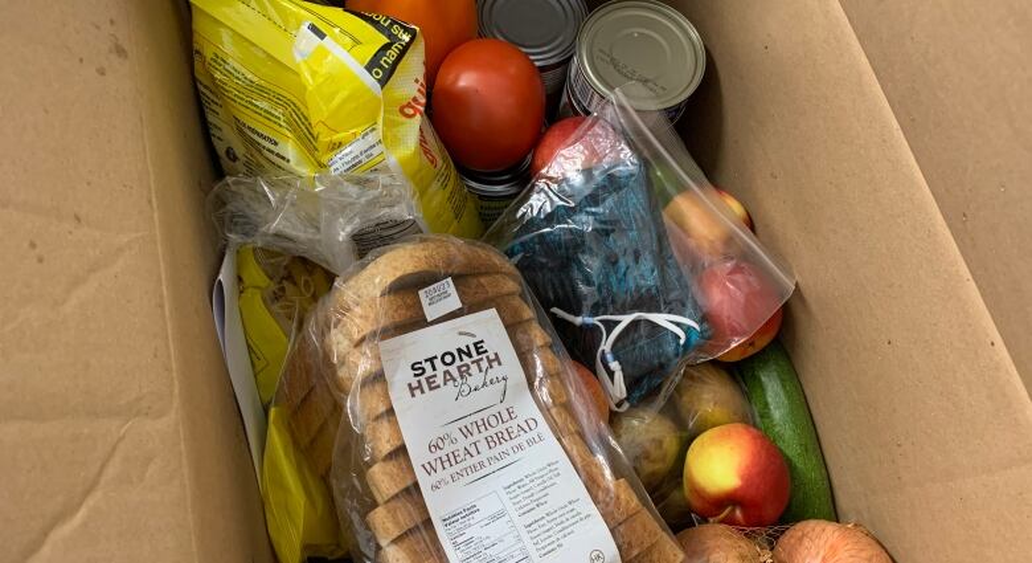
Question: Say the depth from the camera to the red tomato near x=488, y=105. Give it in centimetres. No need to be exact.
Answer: Approximately 79 cm.

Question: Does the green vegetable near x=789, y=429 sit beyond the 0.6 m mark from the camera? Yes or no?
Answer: Yes.

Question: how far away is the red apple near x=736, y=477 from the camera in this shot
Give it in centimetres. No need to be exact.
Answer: Approximately 73 cm.

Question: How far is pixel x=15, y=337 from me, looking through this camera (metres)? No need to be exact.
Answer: Approximately 0.52 m.

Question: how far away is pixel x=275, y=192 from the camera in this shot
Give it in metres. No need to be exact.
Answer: Approximately 0.72 m.

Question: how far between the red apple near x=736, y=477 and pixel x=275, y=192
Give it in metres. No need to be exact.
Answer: Approximately 0.33 m.

